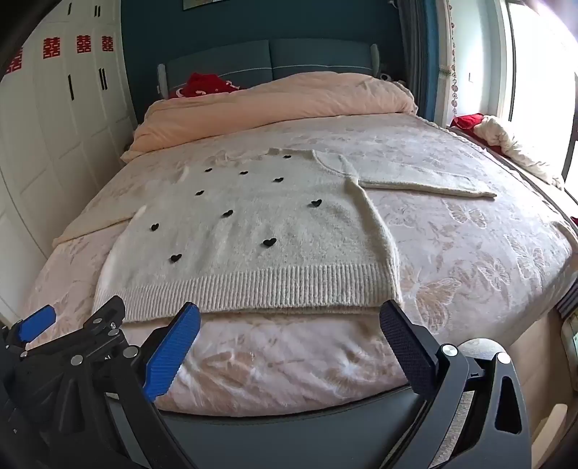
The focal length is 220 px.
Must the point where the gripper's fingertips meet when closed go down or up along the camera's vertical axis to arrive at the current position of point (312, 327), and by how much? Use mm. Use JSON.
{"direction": "down", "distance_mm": 57}

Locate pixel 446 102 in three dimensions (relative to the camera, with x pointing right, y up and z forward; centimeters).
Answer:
(133.0, 119.4, 127.1)

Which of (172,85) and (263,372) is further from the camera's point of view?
(172,85)

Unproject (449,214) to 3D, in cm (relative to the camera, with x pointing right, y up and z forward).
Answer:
(32.1, 5.7, 36.7)

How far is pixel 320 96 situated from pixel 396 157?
0.690 m

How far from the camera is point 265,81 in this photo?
145.7 centimetres

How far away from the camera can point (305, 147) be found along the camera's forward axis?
67.0 centimetres

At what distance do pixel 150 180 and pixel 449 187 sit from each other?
85.3 centimetres

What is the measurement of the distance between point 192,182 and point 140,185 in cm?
22.3

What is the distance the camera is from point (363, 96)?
3.564 feet

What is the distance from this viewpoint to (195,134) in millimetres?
893

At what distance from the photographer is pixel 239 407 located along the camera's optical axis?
0.616ft

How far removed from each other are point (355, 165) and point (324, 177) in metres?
0.114

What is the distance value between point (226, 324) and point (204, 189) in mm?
350

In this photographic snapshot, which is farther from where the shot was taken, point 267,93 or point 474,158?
point 267,93

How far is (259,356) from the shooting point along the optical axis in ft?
0.711

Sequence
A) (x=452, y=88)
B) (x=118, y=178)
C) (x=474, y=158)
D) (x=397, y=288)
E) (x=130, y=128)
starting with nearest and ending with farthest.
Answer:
1. (x=397, y=288)
2. (x=474, y=158)
3. (x=118, y=178)
4. (x=452, y=88)
5. (x=130, y=128)

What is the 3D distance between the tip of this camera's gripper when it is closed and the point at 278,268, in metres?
0.163

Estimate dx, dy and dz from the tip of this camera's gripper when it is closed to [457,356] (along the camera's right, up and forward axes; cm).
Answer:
(6.1, -0.6, -7.1)

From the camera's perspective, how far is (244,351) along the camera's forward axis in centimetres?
22.1

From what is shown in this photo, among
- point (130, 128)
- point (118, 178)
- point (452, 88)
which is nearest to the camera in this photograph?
point (118, 178)

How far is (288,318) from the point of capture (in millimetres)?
247

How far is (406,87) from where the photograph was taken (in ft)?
4.989

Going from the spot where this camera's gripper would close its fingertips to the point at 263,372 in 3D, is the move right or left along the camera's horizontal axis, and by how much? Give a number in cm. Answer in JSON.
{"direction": "left", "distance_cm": 3.0}

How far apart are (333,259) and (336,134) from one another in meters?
0.660

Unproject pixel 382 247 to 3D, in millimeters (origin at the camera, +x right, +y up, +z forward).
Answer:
(126, -6, 290)

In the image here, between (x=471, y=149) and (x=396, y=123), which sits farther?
(x=396, y=123)
